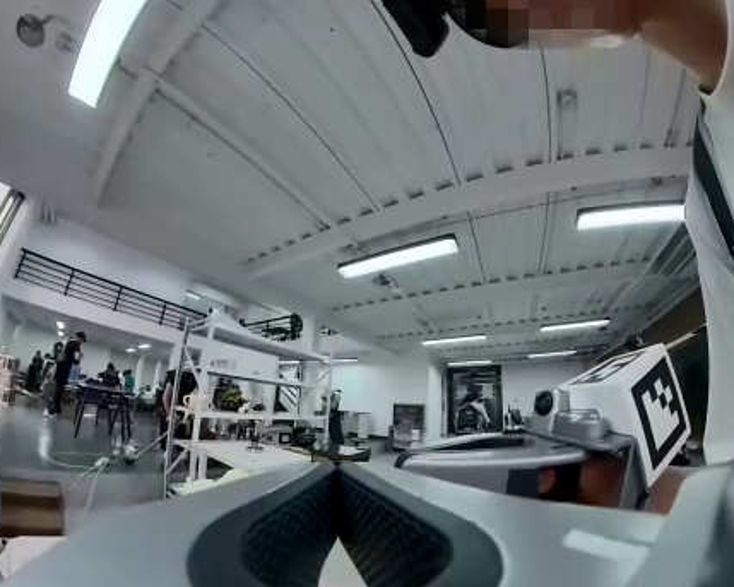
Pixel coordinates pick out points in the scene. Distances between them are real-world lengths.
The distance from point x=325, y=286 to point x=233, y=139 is 2.5 m.
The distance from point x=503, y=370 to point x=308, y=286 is 4.6 m.
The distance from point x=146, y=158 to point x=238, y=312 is 3.9 m.
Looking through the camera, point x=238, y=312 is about 5.0 m away.
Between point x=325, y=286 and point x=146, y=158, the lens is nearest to point x=146, y=158.
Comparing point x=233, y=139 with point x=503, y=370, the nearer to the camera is point x=233, y=139.
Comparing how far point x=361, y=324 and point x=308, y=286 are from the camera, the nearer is point x=308, y=286.
